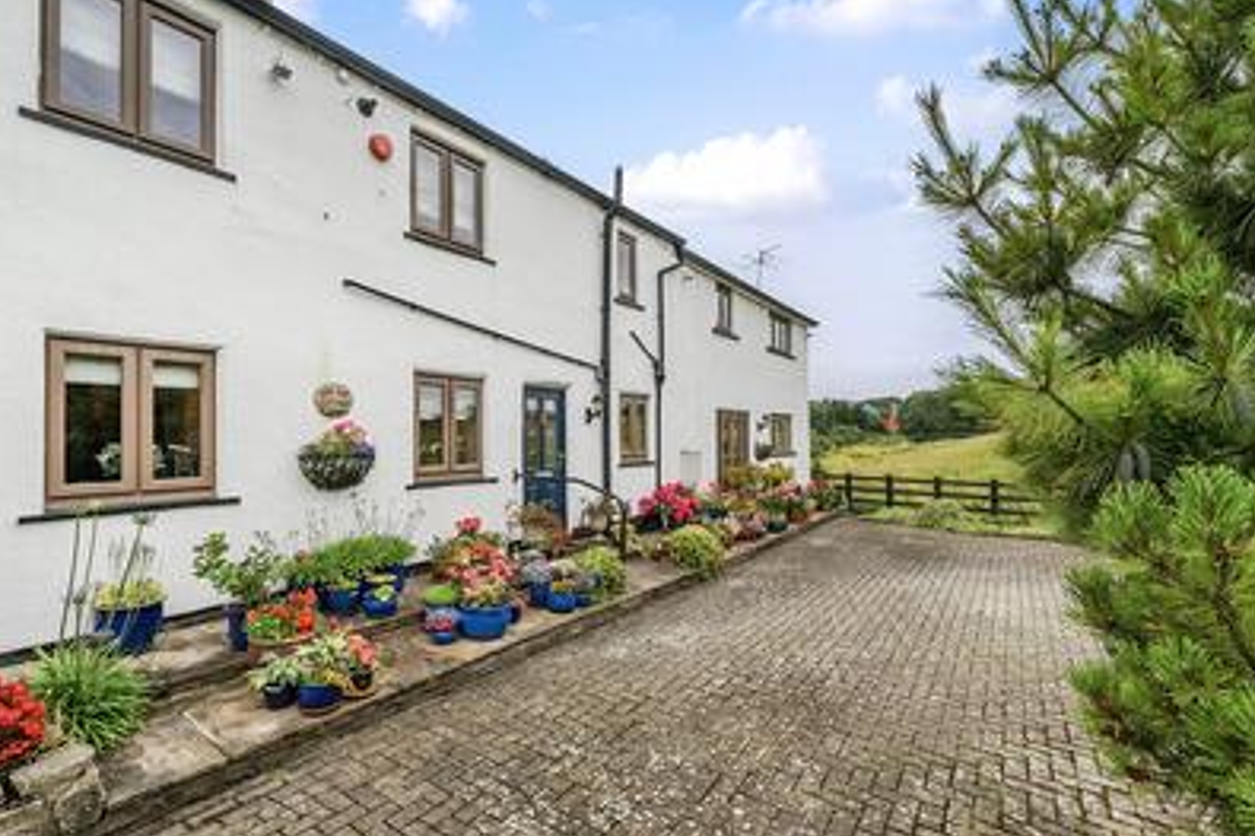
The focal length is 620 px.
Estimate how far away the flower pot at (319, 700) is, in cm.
456.2
